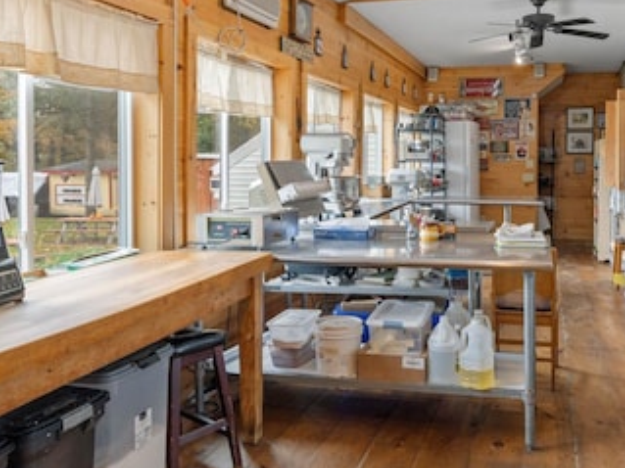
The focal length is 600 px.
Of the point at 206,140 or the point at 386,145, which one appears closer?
the point at 206,140

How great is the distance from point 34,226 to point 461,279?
103 inches

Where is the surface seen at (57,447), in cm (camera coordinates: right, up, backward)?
(-75, -63, -204)

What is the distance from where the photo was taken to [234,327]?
387 cm

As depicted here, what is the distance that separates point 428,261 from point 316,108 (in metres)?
2.89

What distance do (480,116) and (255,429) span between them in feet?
24.3

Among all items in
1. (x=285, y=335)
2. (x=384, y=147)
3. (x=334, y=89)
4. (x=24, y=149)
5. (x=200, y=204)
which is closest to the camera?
(x=24, y=149)

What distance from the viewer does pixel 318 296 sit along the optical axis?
192 inches

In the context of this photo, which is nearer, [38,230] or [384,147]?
[38,230]

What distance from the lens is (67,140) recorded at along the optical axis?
294 cm

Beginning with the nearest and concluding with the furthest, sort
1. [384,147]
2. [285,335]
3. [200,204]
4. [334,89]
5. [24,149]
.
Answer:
[24,149] → [285,335] → [200,204] → [334,89] → [384,147]

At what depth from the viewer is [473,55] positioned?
823cm

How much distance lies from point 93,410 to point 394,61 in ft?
21.3

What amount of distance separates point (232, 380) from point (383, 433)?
3.09ft

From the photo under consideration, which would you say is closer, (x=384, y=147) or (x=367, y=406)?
(x=367, y=406)

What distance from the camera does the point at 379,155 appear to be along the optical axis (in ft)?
25.6

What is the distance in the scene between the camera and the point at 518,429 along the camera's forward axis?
2940 mm

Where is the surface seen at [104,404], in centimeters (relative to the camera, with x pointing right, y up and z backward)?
(-67, -55, -221)

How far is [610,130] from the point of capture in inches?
257

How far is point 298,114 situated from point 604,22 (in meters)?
3.70

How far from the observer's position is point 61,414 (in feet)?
6.69

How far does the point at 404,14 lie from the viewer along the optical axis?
19.4 feet

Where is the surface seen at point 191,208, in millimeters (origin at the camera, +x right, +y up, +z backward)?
(-671, 162, -3577)
